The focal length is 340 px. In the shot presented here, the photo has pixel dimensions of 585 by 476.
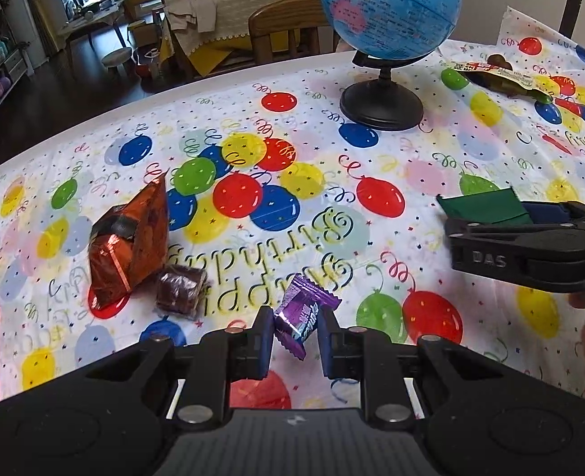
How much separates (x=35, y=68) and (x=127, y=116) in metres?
4.36

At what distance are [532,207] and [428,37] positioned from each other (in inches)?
6.55

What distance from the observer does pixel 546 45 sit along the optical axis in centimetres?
36.0

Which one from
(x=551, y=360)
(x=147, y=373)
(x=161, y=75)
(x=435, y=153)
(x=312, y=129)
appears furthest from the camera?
(x=161, y=75)

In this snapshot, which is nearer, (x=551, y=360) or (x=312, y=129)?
(x=551, y=360)

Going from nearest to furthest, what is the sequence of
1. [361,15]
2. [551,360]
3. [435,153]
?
[551,360] → [361,15] → [435,153]

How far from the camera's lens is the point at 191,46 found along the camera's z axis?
1520 mm

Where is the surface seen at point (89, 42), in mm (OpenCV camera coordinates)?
(-2385, -2272, 2924)

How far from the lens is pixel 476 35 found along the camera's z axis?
0.71 m

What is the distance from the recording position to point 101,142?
0.36 metres

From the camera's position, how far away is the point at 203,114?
1.200ft

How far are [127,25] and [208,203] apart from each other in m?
3.48

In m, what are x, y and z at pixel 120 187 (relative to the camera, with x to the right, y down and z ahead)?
(-0.173, -0.050, 0.305)

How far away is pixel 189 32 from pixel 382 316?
174.9 centimetres

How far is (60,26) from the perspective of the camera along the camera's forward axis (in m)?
2.92

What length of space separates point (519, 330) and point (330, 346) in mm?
174

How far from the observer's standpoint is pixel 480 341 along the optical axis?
0.19 metres

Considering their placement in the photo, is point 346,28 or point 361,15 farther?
point 346,28

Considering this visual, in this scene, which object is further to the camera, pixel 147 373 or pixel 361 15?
pixel 361 15

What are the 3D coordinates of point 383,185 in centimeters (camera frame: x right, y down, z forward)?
(7.8, -4.5, 27.9)

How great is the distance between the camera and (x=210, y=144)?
330mm

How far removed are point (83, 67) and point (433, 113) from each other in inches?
134.54

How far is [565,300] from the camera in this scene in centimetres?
19.8
